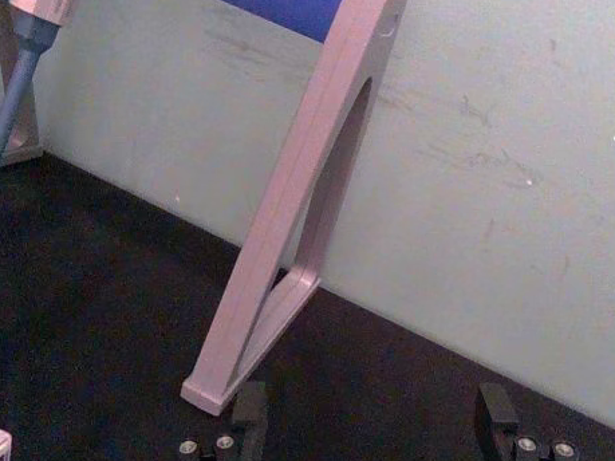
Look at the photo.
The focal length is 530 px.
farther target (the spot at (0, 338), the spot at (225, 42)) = the spot at (225, 42)
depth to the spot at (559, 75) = 33.9 centimeters
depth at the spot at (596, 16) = 32.1 centimeters
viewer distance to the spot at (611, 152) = 34.3 centimeters
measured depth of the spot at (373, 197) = 41.1 centimeters
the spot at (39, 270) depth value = 36.6 centimeters
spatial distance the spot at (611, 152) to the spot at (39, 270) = 39.4 centimeters
